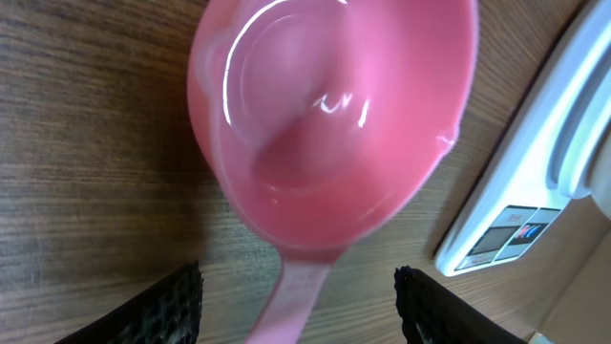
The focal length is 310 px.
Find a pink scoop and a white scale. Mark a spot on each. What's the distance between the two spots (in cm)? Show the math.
Pink scoop: pixel (329, 79), depth ≈ 9.2 cm
White scale: pixel (537, 173), depth ≈ 18.6 cm
Difference in the image plane ≈ 13.7 cm
Depth difference = 18.6 - 9.2 = 9.4 cm
Straight-line distance = sqrt(difference in the image plane^2 + depth difference^2) = sqrt(13.7^2 + 9.4^2) = 16.6 cm
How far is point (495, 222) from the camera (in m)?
0.187
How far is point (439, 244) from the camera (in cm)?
20.8
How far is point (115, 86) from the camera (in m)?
0.070
